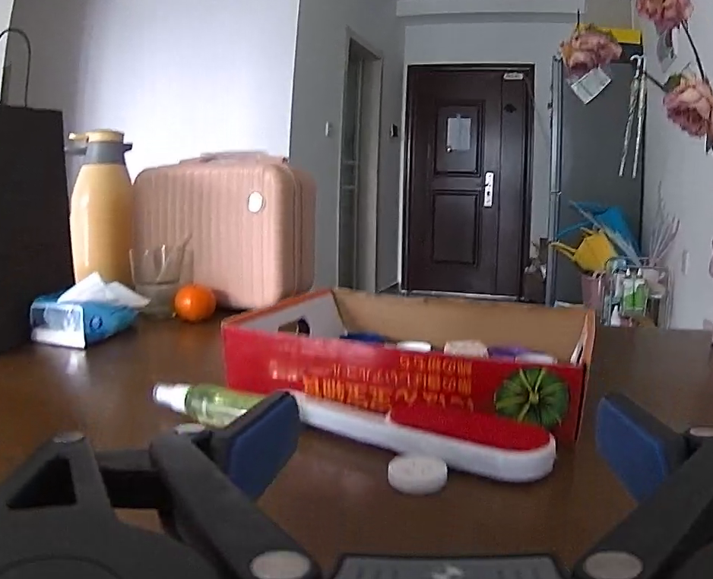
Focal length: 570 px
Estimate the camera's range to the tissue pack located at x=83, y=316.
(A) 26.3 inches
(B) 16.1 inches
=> A
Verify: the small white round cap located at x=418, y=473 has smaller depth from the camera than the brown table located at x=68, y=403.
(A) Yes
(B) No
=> A
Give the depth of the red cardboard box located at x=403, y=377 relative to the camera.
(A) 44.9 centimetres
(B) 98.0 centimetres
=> A
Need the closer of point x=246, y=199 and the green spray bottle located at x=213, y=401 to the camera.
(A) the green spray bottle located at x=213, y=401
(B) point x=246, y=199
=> A
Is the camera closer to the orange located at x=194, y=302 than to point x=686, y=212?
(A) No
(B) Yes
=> B
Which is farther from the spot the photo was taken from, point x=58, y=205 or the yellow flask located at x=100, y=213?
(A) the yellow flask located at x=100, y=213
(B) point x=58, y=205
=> A
